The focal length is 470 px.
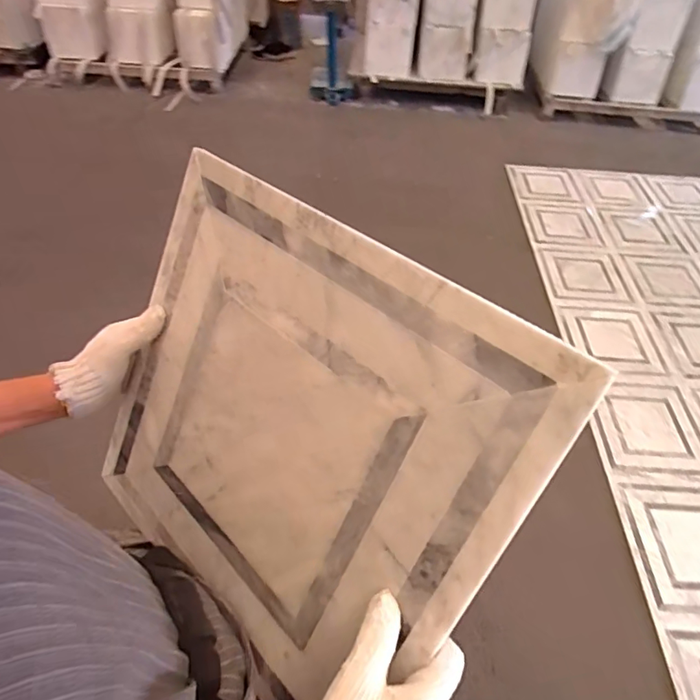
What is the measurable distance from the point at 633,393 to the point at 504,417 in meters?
1.66

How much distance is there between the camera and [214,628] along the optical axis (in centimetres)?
39.6

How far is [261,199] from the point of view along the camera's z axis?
15.38 inches

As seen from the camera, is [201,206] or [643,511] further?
[643,511]

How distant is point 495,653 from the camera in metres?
1.11

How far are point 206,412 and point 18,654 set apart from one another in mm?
275

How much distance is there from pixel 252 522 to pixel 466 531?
0.671 feet

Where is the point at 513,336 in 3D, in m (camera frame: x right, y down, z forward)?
(0.096, -0.008, 0.274)

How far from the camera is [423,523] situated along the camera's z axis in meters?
0.32

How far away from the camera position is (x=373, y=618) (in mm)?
325

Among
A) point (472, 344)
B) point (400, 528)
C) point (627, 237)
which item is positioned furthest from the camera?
point (627, 237)

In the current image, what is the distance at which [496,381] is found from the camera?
283mm

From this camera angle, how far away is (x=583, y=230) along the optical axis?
7.802 ft

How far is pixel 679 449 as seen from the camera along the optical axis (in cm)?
153.9

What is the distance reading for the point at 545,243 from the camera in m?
2.33

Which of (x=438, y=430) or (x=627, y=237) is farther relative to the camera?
(x=627, y=237)

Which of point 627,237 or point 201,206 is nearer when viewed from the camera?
point 201,206

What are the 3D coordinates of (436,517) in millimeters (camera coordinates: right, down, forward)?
(57, 109, 310)

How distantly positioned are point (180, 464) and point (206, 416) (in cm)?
6.5

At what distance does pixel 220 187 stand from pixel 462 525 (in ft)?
1.12

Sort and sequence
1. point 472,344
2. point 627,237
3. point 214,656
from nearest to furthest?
point 472,344
point 214,656
point 627,237

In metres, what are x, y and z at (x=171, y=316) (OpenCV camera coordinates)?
(-0.179, -0.035, 0.474)

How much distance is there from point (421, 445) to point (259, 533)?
7.42 inches
